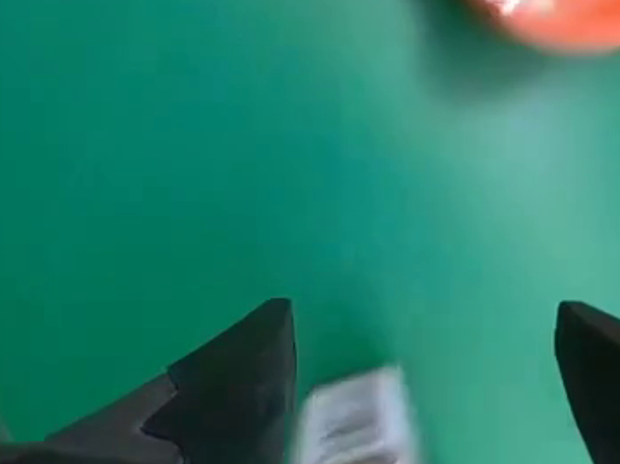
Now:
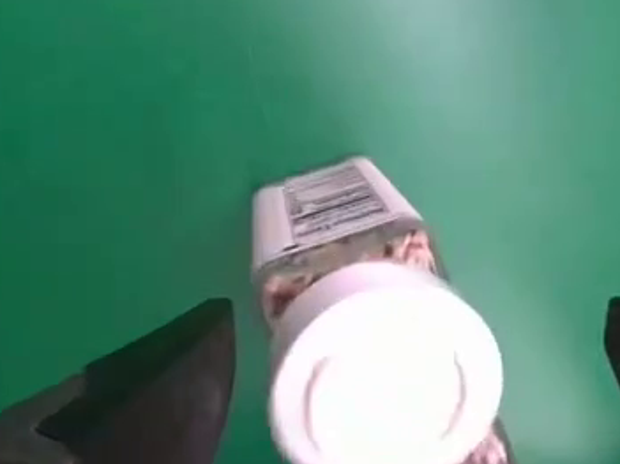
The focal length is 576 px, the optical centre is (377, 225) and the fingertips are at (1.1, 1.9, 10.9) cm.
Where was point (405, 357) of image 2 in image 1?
out of view
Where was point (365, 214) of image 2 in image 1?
[364, 442]
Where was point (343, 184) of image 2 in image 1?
[360, 403]
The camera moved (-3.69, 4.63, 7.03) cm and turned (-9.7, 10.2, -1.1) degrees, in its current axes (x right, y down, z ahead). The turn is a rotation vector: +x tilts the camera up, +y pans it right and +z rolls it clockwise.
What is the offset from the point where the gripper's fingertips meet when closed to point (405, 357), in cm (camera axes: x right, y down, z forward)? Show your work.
Match in image 1: out of view, so can't triangulate
Estimated depth ≈ 11.1 cm
Right of the camera = (x - centre x) * depth / focal length = (405 - 377) * 11.1 / 576 = 0.5 cm
Down from the camera = (y - centre y) * depth / focal length = (357 - 225) * 11.1 / 576 = 2.5 cm
Offset = (right, down, depth) - fingertips = (0.5, 2.5, 11.1) - (1.1, 1.9, 10.9) = (-0.6, 0.6, 0.2) cm
Between the fingers? yes
